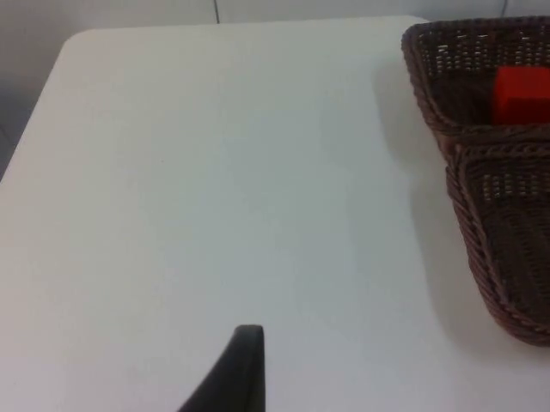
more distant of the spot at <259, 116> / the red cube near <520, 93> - the spot at <259, 116>
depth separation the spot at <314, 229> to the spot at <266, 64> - 0.177m
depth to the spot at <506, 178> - 0.485m
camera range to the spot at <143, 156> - 0.580m
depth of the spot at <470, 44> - 0.597m
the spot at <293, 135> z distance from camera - 0.591m
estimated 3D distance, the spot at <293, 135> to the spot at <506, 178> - 0.226m
